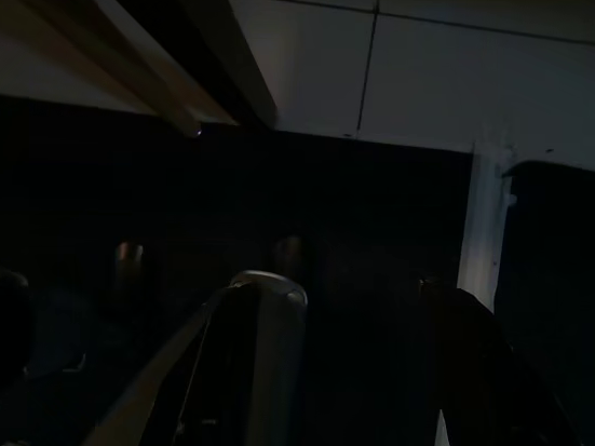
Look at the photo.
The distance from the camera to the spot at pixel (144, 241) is 64.1 centimetres.
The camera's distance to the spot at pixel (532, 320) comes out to 59.9 centimetres.
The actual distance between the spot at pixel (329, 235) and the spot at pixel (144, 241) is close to 27.1 centimetres.
